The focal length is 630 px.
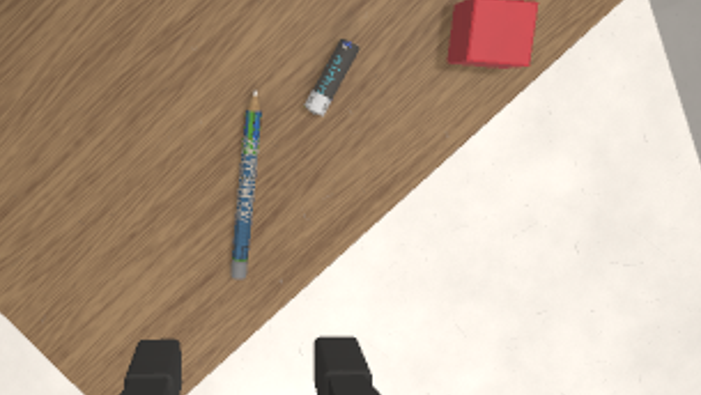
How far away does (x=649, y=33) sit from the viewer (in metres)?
0.455

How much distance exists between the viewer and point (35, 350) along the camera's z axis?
16.31 inches

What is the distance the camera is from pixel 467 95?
439mm

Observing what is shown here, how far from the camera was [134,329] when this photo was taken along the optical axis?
1.390 ft

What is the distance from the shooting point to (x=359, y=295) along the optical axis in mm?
449

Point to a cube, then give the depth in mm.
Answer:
(492, 33), 396 mm

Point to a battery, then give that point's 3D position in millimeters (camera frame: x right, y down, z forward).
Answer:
[332, 76], at (-14, -78, 406)

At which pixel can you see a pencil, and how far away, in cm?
(247, 189), 41.2 cm

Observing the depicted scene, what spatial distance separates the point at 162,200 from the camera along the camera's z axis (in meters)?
0.413

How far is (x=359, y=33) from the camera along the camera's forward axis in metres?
0.419

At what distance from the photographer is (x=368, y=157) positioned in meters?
0.434
